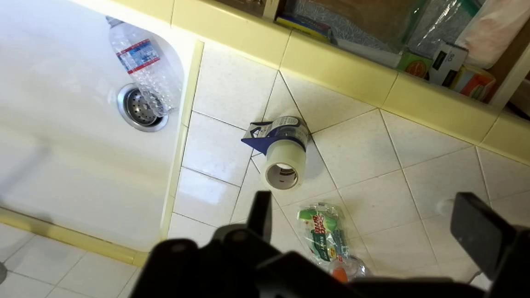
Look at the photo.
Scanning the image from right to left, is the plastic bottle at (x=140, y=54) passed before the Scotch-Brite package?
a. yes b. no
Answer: b
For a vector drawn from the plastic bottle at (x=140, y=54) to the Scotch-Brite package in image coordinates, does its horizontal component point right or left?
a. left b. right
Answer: b
